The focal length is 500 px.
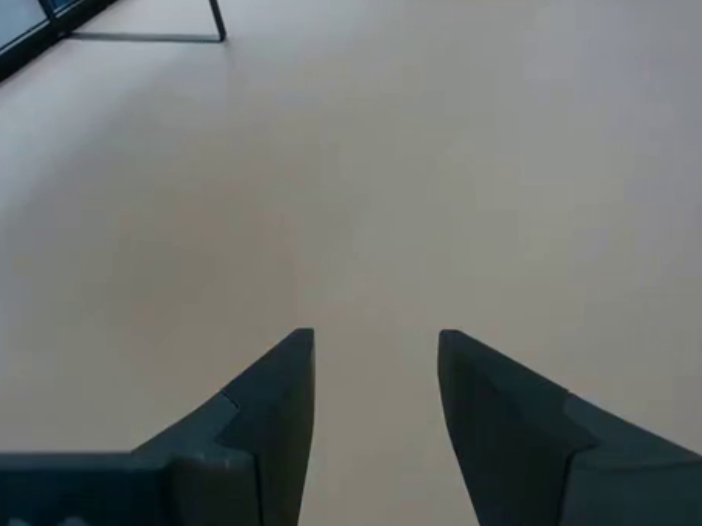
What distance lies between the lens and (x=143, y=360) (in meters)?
0.255

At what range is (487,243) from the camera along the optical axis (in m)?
0.280

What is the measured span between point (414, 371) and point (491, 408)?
0.521ft

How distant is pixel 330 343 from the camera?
0.249m

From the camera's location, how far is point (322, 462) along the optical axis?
0.698 ft

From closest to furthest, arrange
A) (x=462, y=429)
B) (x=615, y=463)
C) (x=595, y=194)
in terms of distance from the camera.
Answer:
1. (x=615, y=463)
2. (x=462, y=429)
3. (x=595, y=194)

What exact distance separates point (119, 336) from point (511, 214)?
0.231m

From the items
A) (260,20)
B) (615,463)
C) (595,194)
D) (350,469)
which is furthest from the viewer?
(260,20)

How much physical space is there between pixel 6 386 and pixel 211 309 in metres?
0.113

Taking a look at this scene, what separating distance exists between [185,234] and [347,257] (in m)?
0.107

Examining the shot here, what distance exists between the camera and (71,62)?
1.645 ft

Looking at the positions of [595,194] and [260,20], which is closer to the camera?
[595,194]

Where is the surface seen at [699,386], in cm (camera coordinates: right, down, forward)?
(14.9, 5.3, 21.6)

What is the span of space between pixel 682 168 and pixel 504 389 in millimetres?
296

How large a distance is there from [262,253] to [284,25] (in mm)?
317

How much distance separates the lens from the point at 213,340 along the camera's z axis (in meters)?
0.258

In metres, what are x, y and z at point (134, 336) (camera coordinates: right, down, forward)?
(-0.117, 0.040, 0.265)

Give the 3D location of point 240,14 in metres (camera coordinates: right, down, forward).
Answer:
(-0.120, -0.271, 0.537)

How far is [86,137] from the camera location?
0.397 meters

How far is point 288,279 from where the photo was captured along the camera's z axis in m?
0.279

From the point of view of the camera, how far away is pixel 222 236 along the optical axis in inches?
12.07

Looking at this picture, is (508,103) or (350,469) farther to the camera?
(508,103)

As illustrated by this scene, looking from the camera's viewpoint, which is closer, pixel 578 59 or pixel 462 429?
pixel 462 429
